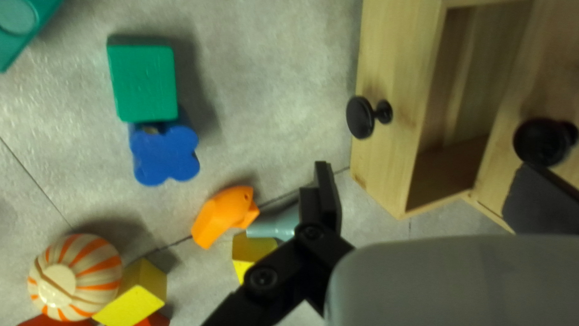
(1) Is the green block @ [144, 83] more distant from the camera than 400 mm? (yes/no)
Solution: no
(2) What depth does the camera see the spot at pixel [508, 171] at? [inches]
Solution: 9.2 in
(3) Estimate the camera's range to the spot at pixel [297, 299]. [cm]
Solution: 10.4 cm
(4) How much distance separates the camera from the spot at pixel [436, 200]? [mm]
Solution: 259 mm
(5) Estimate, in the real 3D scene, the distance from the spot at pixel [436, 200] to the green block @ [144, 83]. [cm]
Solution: 22.6 cm
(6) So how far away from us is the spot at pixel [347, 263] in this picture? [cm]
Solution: 7.8 cm
